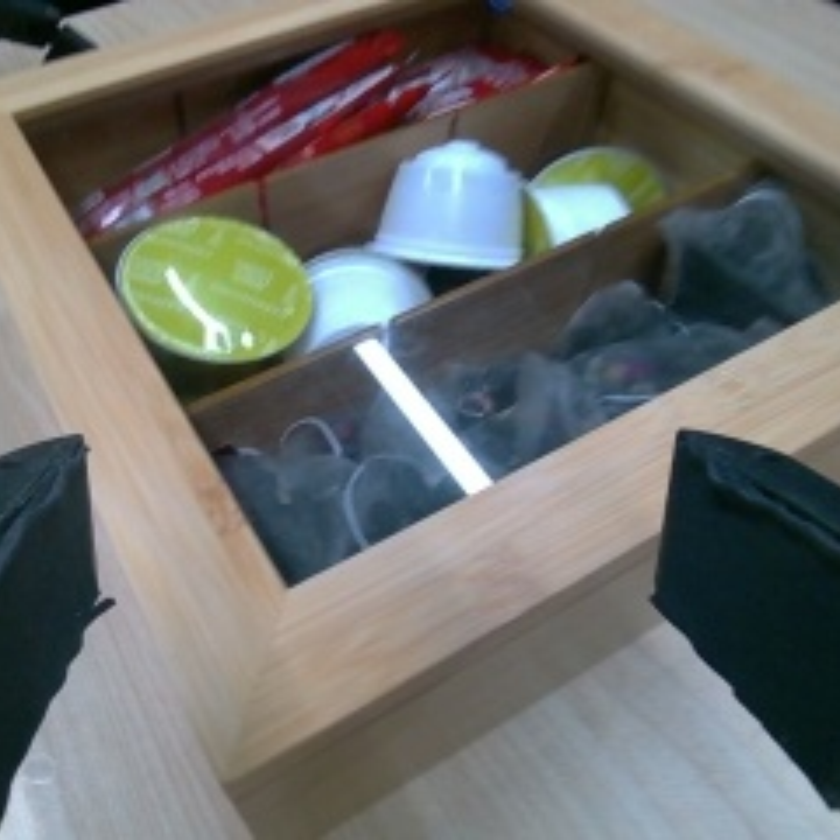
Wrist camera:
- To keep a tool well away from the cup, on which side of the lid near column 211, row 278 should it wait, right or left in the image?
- Left.
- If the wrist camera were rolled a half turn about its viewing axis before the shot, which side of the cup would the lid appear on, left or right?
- Right.
